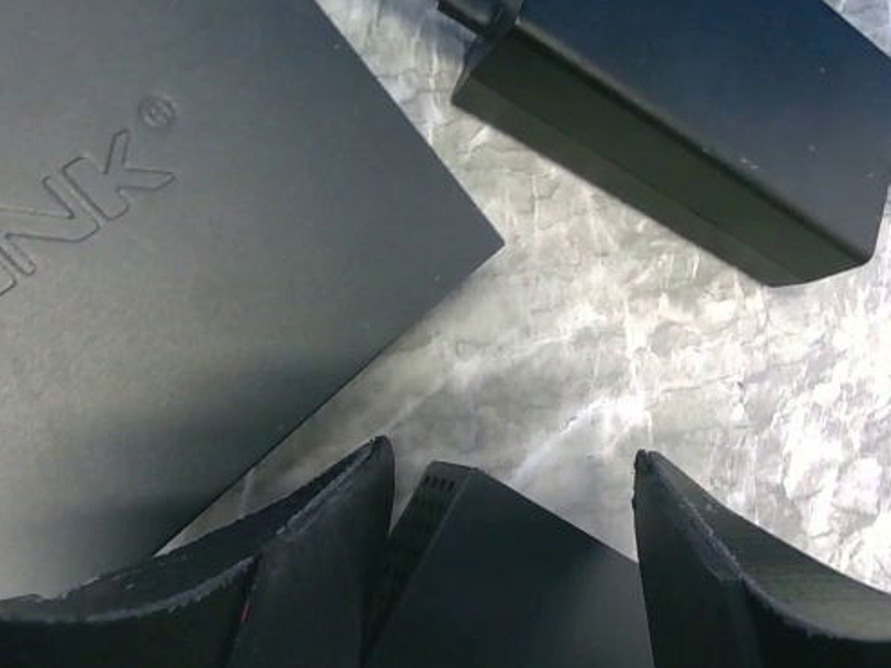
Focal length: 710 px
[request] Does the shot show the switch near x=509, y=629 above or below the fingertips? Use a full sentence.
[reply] The switch near x=509, y=629 appears below the fingertips in the shot.
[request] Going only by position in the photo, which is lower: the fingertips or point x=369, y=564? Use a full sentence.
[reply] In the photo, point x=369, y=564 appears lower than the fingertips.
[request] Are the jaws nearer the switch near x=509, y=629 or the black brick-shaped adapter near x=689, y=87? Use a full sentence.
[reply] Out of the switch near x=509, y=629 and the black brick-shaped adapter near x=689, y=87, the TCP is closer to the switch.
